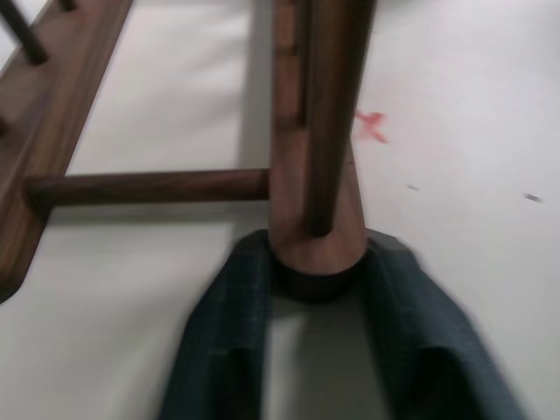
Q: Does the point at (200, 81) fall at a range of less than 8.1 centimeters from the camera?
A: no
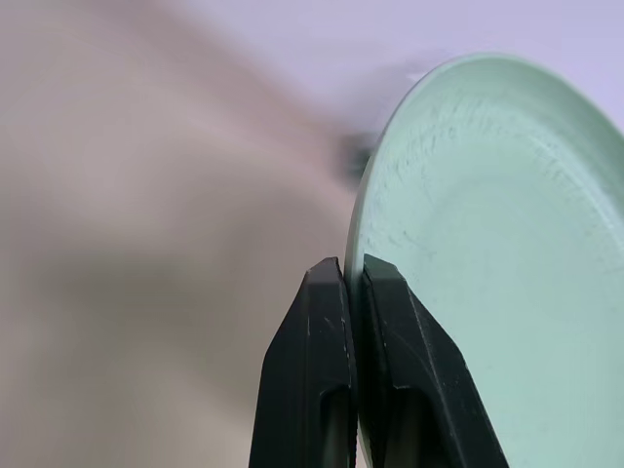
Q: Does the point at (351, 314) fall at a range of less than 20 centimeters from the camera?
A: yes
